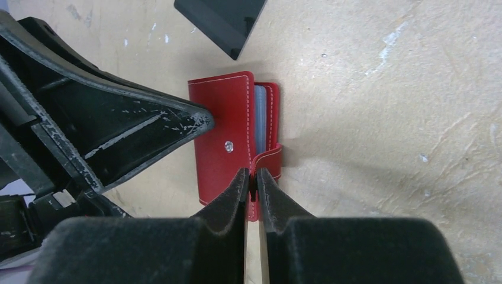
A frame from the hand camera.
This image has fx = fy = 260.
(1) What's the straight-line gap from fingertip to the red card holder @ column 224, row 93 in cm?
Solution: 6.7 cm
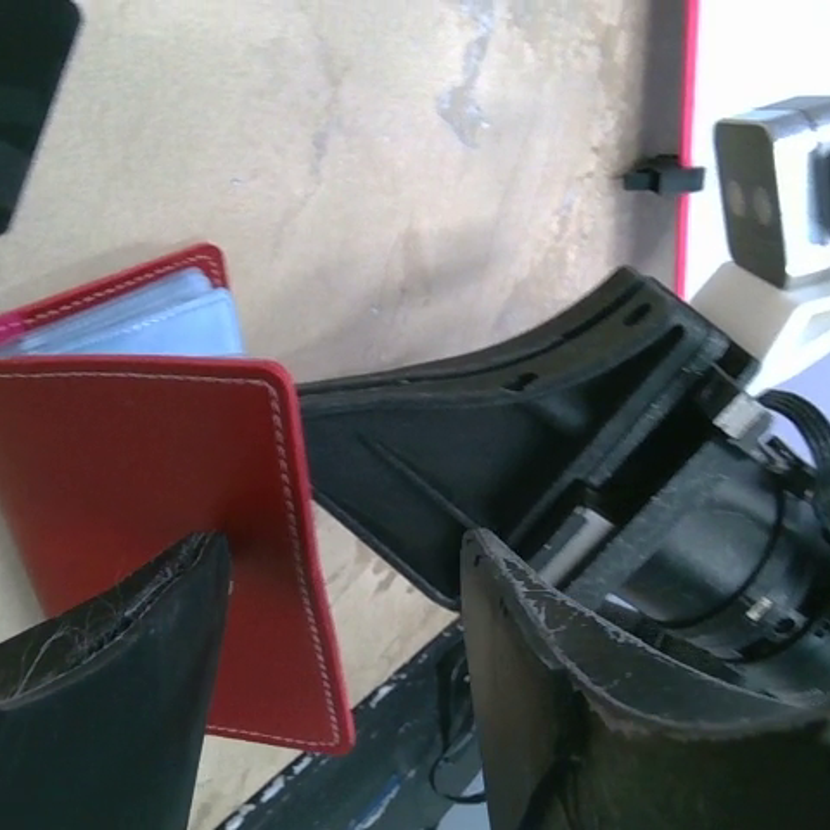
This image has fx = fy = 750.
(2) What's the straight-line gap from fingertip to the red card holder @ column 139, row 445 in cm?
Solution: 4.4 cm
